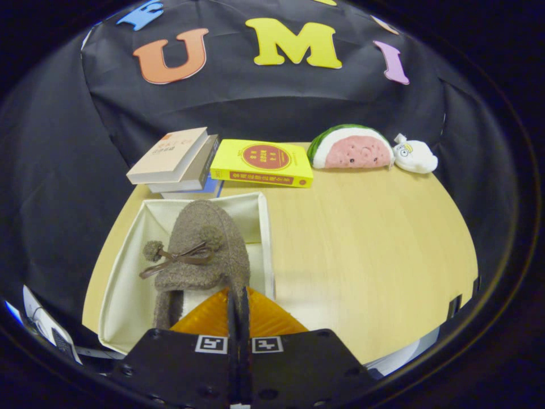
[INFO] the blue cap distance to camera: Not in this picture
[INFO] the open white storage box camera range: 16.0 centimetres
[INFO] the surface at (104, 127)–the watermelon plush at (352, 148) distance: 103.6 centimetres
